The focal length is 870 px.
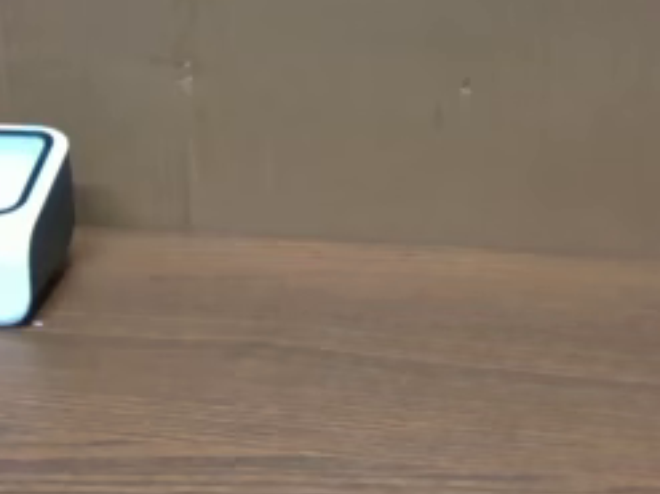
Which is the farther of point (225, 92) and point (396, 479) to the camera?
point (225, 92)

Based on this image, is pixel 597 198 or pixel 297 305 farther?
pixel 597 198

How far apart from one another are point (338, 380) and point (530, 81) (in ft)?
0.820

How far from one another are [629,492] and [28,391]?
0.301 meters

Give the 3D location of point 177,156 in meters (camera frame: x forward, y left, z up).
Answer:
(0.626, 0.110, 0.065)

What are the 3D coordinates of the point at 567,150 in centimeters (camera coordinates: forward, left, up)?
(59.6, -16.1, 6.5)

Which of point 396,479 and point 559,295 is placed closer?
point 396,479

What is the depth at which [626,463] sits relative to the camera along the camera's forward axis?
1.322ft

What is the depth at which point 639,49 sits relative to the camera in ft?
1.851

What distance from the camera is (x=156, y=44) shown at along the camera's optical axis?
59.5cm

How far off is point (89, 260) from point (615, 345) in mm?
348

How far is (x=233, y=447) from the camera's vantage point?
1.343 feet

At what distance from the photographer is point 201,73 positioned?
1.969ft

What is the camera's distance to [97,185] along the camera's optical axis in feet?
2.111

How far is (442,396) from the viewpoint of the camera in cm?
45.2

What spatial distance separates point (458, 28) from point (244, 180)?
0.182m

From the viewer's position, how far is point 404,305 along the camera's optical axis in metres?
0.542

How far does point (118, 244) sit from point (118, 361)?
162 mm

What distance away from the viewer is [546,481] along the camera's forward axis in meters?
0.390

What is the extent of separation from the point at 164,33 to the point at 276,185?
130mm

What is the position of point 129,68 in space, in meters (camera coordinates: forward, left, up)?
(0.604, 0.140, 0.124)

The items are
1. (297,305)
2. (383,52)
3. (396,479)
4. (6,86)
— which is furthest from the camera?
(6,86)

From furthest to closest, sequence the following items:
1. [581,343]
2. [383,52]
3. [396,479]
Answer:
[383,52] → [581,343] → [396,479]
